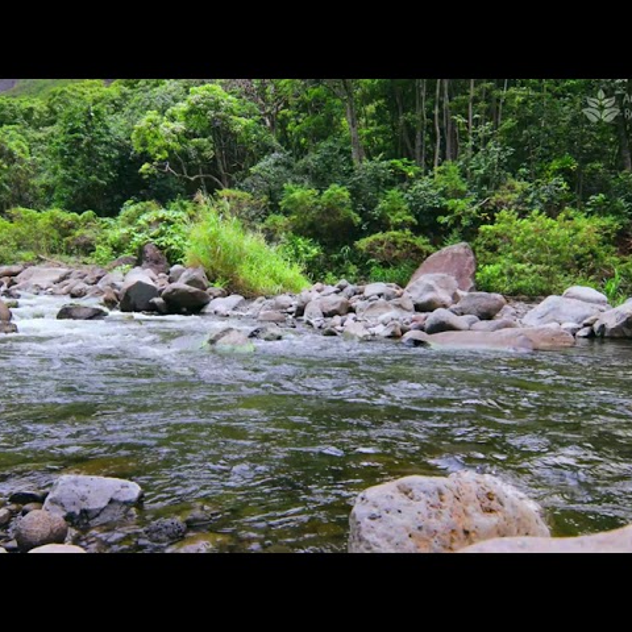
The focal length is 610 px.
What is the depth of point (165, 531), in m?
2.441
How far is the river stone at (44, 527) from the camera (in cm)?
233.6
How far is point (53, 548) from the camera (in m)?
2.177
